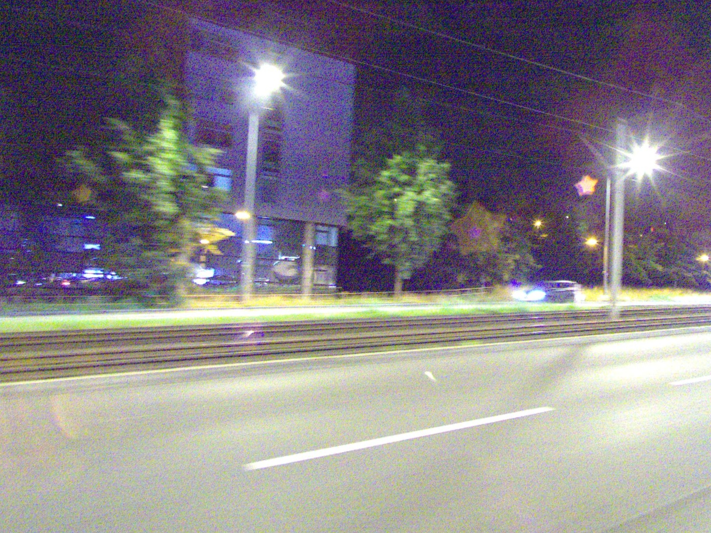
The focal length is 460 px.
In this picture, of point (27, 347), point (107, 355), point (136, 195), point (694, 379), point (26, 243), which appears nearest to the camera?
point (694, 379)

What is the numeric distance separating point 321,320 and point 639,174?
2166 inches

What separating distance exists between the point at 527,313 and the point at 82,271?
4519cm

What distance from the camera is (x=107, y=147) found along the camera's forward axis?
24.5 meters

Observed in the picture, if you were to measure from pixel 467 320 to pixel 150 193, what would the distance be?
16879 mm

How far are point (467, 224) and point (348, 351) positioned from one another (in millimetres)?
38568

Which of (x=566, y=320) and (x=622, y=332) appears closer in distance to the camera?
(x=622, y=332)

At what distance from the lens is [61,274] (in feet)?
152

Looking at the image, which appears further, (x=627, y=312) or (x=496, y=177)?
(x=496, y=177)

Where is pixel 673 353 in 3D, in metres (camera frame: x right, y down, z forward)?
(6.04, 1.58, 8.43)

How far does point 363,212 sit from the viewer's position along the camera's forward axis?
3201 centimetres

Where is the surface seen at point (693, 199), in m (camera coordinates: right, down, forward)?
(48.03, -9.09, 63.10)

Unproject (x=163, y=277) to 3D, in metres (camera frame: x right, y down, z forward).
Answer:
(-9.98, 0.55, 24.78)

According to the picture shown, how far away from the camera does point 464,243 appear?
41.5m

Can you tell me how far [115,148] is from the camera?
80.4 feet

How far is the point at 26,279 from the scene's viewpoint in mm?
45189

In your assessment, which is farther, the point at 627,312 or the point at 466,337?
the point at 627,312

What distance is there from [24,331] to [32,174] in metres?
65.5

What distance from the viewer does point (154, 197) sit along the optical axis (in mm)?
23007

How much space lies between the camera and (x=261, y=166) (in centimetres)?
3853

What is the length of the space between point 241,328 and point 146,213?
14.0m

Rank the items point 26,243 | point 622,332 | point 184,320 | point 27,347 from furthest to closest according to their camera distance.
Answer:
1. point 26,243
2. point 184,320
3. point 622,332
4. point 27,347

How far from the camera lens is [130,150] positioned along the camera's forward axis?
24368 mm
